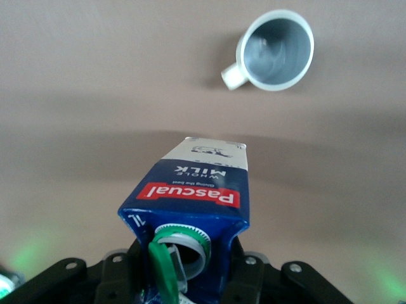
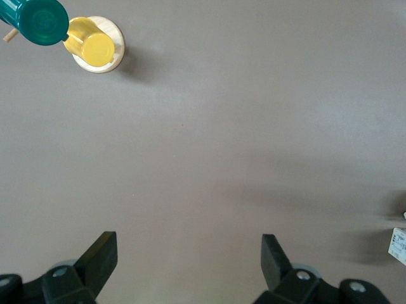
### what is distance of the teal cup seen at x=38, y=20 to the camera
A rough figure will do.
33cm

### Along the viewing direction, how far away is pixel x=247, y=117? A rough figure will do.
61cm

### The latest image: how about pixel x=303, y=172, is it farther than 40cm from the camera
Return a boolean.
True

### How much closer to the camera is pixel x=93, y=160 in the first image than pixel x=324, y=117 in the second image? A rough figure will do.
16cm

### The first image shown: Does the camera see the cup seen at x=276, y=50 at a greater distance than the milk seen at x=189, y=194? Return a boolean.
True

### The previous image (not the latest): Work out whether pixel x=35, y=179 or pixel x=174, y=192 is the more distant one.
Pixel x=35, y=179

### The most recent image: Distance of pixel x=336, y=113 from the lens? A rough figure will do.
60cm

